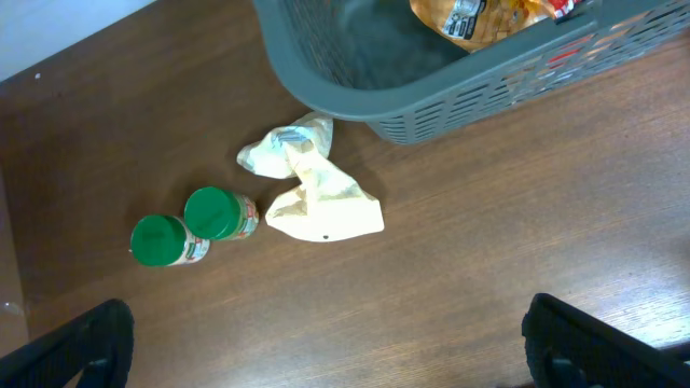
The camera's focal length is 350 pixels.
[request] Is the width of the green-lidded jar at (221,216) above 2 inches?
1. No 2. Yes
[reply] 2
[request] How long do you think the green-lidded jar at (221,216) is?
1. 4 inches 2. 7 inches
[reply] 1
